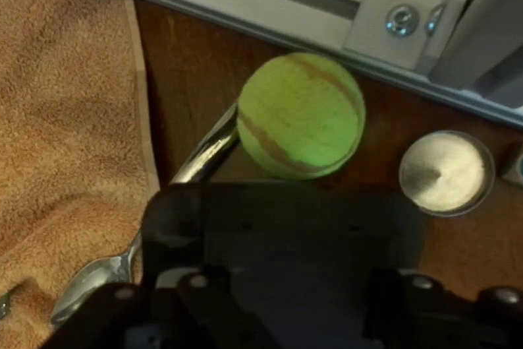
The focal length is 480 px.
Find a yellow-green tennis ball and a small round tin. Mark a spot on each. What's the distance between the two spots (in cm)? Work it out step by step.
Yellow-green tennis ball: pixel (302, 117), depth ≈ 20.0 cm
Small round tin: pixel (447, 173), depth ≈ 25.4 cm
Gap in the image plane ≈ 9.0 cm
Depth gap = 25.4 - 20.0 = 5.4 cm
Straight-line distance = sqrt(gap in the image plane^2 + depth gap^2) = sqrt(9.0^2 + 5.4^2) = 10.5 cm
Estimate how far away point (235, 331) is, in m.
0.097
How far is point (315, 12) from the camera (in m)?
0.240
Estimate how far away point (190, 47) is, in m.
0.301
